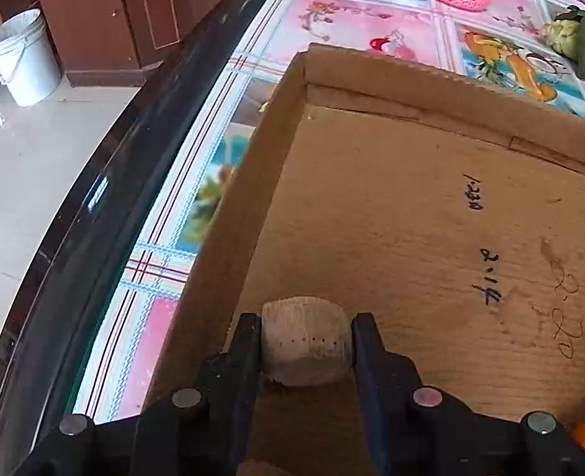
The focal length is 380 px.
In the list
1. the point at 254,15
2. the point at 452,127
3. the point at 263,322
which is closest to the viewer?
the point at 263,322

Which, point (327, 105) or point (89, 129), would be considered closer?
point (327, 105)

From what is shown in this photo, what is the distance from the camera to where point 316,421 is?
0.412 feet

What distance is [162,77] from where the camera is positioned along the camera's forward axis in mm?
234

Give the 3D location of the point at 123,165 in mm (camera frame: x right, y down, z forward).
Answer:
(-91, -38, 189)

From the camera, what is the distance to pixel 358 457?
118mm

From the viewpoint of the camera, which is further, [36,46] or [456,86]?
[36,46]

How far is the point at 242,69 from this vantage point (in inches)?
8.98

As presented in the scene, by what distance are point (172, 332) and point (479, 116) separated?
189 millimetres

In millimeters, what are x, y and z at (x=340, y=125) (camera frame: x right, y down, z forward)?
(26, -62, 203)

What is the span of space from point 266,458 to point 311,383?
3.5 cm

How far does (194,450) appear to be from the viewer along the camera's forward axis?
0.069 m

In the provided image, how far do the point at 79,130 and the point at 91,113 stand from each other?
0.095 meters

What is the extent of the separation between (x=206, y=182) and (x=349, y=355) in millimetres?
113

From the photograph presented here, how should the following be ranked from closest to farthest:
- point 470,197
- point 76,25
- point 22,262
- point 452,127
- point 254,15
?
point 470,197 → point 452,127 → point 254,15 → point 22,262 → point 76,25

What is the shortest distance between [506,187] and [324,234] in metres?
0.106

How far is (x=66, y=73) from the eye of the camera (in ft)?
4.418

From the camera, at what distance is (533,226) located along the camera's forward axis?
0.170 meters

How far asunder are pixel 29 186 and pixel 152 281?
1.331m

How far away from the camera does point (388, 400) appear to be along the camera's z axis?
79 mm

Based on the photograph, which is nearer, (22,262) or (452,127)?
(452,127)

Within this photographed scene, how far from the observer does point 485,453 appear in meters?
0.063

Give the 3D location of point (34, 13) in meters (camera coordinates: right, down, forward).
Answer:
(-1.132, -0.946, 1.154)
